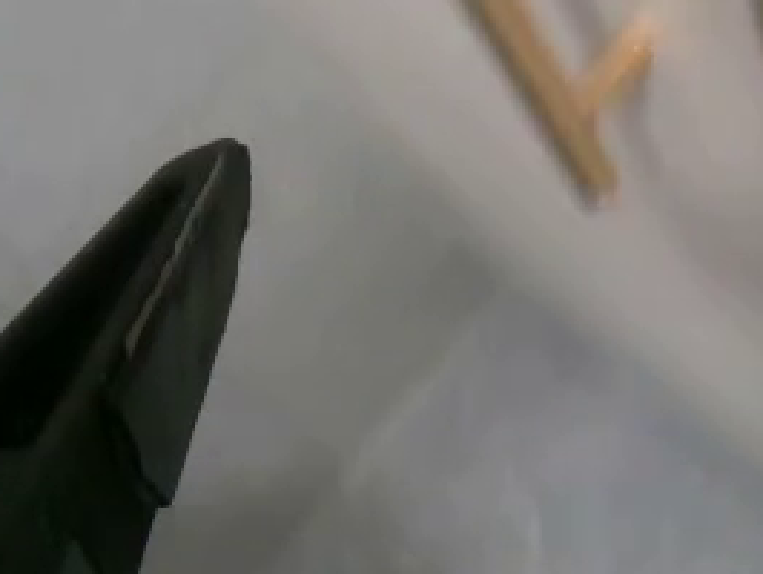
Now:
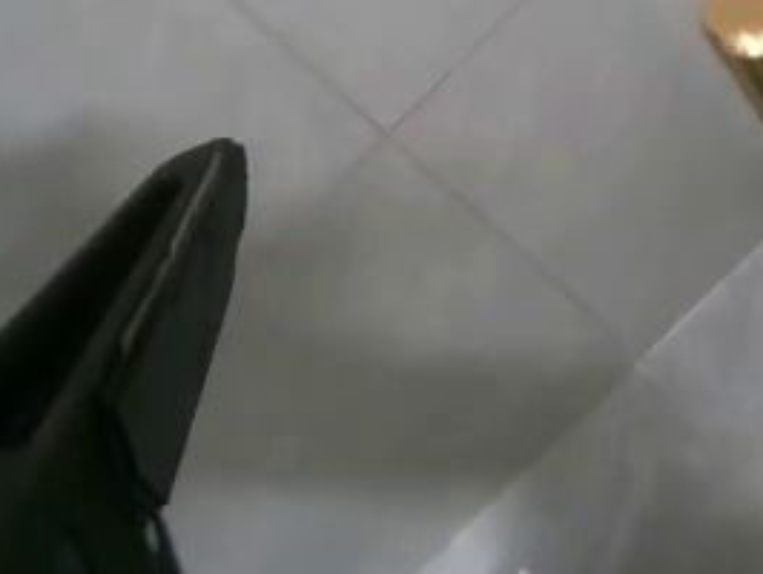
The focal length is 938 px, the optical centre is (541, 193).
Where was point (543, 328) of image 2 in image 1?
[238, 453]
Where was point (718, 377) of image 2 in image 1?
[430, 476]
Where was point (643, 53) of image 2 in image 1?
[317, 167]
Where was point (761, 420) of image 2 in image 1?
[474, 517]
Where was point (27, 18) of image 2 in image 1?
out of view
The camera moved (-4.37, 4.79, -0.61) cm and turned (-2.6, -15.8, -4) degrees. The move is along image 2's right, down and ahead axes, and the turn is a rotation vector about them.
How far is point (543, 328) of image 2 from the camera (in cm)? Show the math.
Match in image 1: (238, 453)
Lens distortion: small
Corrected for the turn = (238, 453) rotated by (2.6, 15.8, 4) degrees = (493, 384)
Parallax in y = 384 - 328 = 56 px
Pixels from centre = 384 - 193 = 191 px
Depth = (focal length · move down - pixels from centre · move ahead) / parallax = (938 · 4.79 - 191 · (-0.61)) / 56 = (4493.02 - (-116.51)) / 56 = 4609.53 / 56 = 82.3 cm
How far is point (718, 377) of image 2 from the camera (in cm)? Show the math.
Match in image 1: (430, 476)
Lens distortion: small
Corrected for the turn = (430, 476) rotated by (2.6, 15.8, 4) degrees = (672, 431)
Parallax in y = 431 - 377 = 54 px
Pixels from centre = 431 - 193 = 238 px
Depth = (focal length · move down - pixels from centre · move ahead) / parallax = (938 · 4.79 - 238 · (-0.61)) / 54 = (4493.02 - (-145.18)) / 54 = 4638.2 / 54 = 85.9 cm
